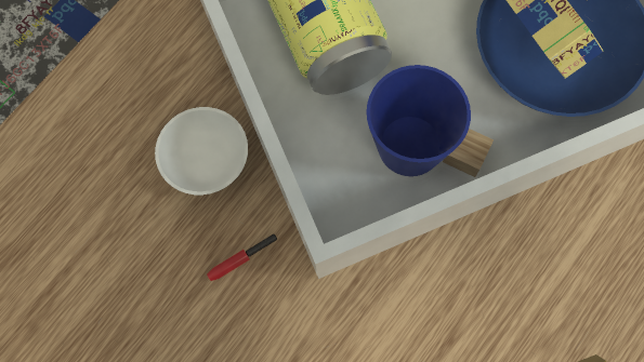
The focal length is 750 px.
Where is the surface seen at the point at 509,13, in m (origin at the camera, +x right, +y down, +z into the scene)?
(0.178, -0.160, 0.711)

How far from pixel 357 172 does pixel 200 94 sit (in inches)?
6.58

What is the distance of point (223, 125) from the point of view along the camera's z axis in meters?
0.692

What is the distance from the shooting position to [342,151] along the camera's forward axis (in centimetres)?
69.2

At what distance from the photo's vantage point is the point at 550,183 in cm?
68.1

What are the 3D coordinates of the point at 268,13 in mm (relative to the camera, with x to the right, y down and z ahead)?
(-52, -163, 734)

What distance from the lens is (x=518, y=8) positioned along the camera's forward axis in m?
0.618

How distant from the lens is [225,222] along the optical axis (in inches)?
26.76

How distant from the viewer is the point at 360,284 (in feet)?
2.167

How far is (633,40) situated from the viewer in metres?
0.683

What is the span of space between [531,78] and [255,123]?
0.268m

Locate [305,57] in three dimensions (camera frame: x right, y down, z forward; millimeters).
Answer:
(-14, -106, 649)

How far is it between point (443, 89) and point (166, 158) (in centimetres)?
25.4

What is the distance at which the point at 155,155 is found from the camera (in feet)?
2.213

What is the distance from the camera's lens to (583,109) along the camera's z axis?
2.181 ft
